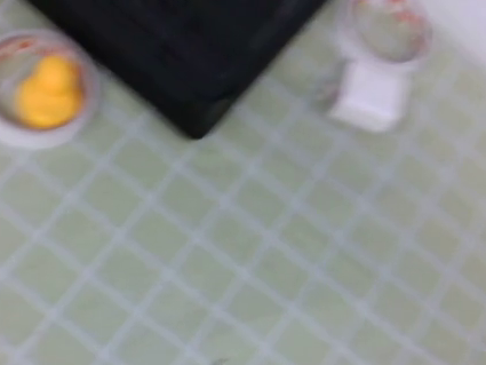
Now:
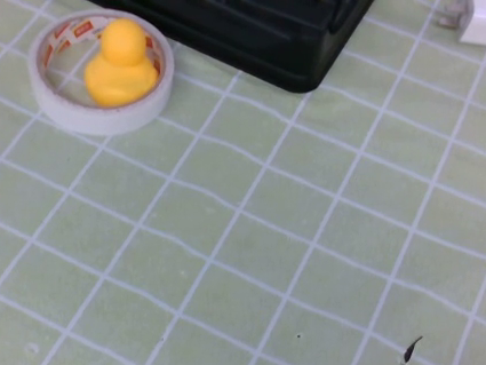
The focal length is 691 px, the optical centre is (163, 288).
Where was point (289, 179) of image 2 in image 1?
[163, 214]
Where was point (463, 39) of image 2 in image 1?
[331, 116]
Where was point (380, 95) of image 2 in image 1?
[254, 153]
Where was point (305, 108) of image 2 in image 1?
[193, 154]
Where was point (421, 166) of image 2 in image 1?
[267, 222]
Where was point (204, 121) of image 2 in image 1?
[107, 150]
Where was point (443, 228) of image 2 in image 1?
[267, 276]
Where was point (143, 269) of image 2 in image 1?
[32, 272]
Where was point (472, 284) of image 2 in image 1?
[275, 325]
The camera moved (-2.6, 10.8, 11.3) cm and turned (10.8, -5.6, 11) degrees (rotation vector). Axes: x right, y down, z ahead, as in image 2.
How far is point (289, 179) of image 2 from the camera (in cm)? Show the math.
Match in image 1: (163, 214)
Lens distortion: small
Corrected for the turn = (163, 214) rotated by (-10.8, 5.6, -11) degrees = (229, 339)
Disparity in y = 339 − 179 = 160 px
Pixels from centre = 339 − 288 = 51 px
Depth = (focal length × move down − pixels from centre × move ahead) ÷ disparity = (691 × 10.8 − 51 × 11.3) ÷ 160 = (7462.8 − 576.3) ÷ 160 = 6886.5 ÷ 160 = 43.0 cm
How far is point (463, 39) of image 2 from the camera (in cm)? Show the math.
Match in image 1: (331, 116)
Lens distortion: small
Corrected for the turn = (331, 116) rotated by (-10.8, 5.6, -11) degrees = (374, 211)
Disparity in y = 211 − 39 = 172 px
Pixels from centre = 211 − 288 = -77 px
Depth = (focal length × move down − pixels from centre × move ahead) ÷ disparity = (691 × 10.8 − (-77) × 11.3) ÷ 172 = (7462.8 − (-870.1)) ÷ 172 = 8332.9 ÷ 172 = 48.4 cm
